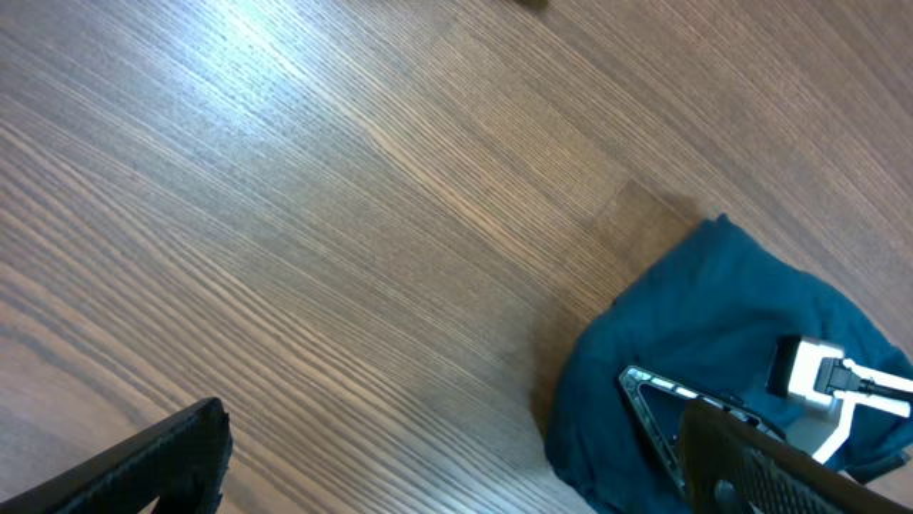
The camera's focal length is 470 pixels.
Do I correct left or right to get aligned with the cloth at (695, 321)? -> right
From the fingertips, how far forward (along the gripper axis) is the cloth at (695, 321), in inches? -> 7.4 inches
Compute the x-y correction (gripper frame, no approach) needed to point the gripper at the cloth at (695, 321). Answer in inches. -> 6.3 inches to the right / 4.0 inches down
